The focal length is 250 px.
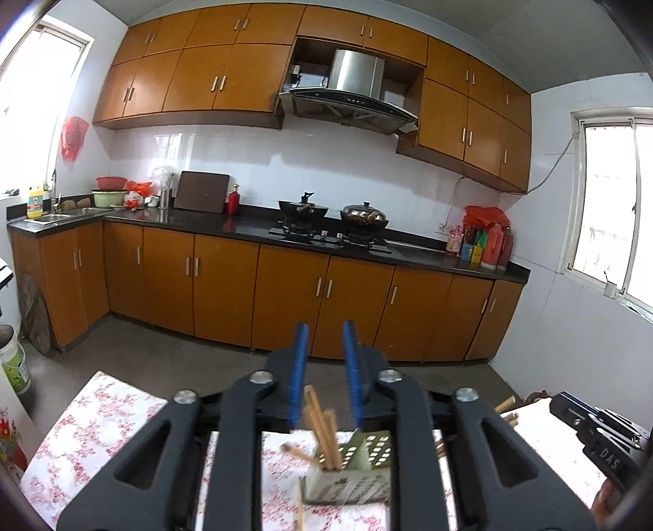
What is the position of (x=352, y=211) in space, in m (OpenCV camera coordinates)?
(0.160, -0.323, 1.491)

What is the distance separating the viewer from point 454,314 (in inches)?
58.44

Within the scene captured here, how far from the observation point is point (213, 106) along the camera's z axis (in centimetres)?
120.7

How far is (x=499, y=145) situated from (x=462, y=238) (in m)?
0.83

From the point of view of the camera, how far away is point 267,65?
3.797ft

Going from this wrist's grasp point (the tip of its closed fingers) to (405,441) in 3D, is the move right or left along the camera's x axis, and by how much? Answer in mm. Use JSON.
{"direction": "right", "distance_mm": 19}

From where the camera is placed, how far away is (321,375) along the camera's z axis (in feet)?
4.57

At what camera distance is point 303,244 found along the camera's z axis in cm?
128.8

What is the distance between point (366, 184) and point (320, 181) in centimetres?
33.6

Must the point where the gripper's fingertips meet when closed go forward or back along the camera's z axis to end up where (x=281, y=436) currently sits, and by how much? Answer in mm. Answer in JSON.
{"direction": "forward", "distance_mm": 217}

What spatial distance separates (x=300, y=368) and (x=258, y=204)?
5.865ft

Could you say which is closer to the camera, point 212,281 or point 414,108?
point 212,281

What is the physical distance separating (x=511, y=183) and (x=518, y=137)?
421 mm

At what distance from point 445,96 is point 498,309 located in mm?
1551

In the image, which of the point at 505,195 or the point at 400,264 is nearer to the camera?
the point at 400,264

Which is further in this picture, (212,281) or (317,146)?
(317,146)

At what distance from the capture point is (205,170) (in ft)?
5.38

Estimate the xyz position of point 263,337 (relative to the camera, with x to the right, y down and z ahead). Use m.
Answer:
(-0.371, 0.429, 1.427)

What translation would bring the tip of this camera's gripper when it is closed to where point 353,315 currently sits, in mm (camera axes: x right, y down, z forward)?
(160, 253, 1295)

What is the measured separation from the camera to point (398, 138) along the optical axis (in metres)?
1.68

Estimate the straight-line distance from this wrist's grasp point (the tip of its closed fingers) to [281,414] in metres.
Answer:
0.07

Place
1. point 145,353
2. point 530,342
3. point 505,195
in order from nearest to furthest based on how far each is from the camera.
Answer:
1. point 145,353
2. point 530,342
3. point 505,195

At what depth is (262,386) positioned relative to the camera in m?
0.07

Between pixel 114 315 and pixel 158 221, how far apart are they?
0.86 m

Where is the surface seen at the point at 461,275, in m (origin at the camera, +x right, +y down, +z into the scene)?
(0.849, 0.060, 1.413)

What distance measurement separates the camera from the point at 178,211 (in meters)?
1.51

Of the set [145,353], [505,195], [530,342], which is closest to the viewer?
[145,353]
